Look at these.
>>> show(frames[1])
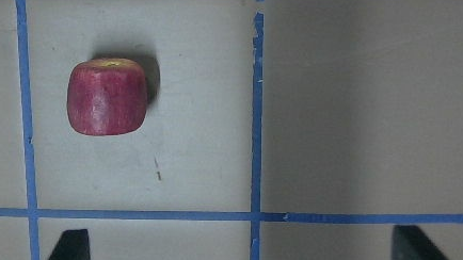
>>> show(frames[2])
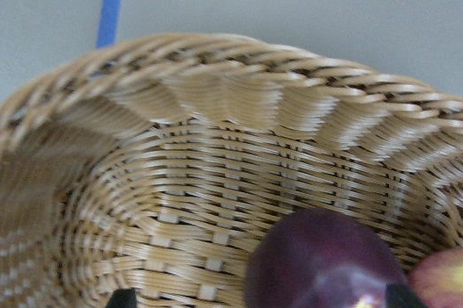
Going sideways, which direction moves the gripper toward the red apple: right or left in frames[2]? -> right
